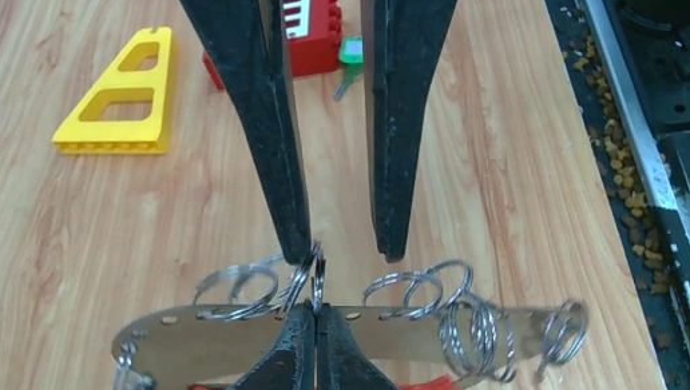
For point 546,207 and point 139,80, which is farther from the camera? Point 139,80, by depth.
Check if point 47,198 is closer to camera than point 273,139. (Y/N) N
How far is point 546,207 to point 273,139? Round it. Estimated: 26 cm.
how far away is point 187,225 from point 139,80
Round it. About 15 cm.
